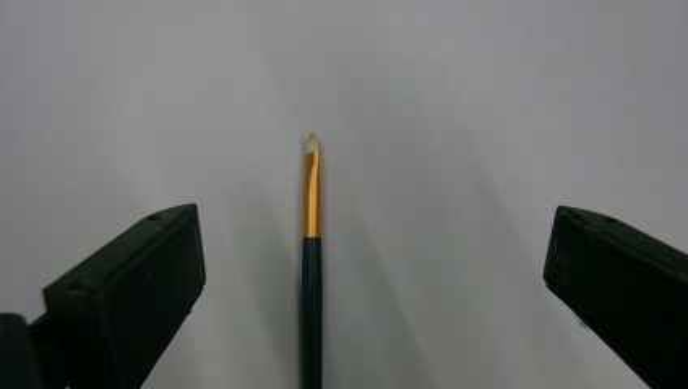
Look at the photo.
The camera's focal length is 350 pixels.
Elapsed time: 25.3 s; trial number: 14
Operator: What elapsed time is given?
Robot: The elapsed time is 25.3 s.
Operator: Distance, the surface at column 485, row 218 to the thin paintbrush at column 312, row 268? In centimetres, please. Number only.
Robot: 8.3
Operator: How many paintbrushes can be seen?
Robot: There is one paintbrush.
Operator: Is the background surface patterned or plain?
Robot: It is plain, with only some soft shadows on it.
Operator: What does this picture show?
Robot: A slim paintbrush with a dark handle and a gold-coloured ferrule lies on a plain grey surface between black gripper fingers.
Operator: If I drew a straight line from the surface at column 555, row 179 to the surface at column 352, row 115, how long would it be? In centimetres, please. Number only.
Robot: 10.3
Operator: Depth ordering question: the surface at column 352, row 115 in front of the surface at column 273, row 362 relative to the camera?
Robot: no
